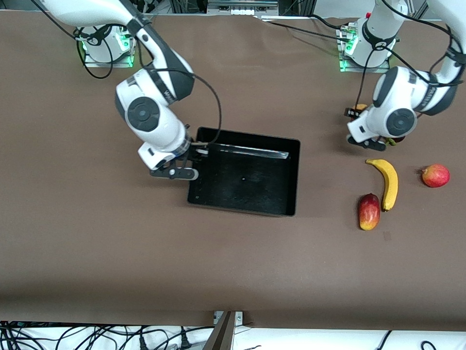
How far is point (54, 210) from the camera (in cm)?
106.9
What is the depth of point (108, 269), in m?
1.009
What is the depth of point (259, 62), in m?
1.260
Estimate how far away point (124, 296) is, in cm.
98.5
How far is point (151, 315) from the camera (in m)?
0.966
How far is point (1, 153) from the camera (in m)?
1.137
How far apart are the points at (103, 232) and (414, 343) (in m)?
1.030
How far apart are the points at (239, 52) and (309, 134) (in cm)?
44.2
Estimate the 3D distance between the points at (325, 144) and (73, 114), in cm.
94.4
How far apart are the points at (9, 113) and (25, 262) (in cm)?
56.5
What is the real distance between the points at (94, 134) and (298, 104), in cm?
76.7
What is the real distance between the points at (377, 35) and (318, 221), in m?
0.690
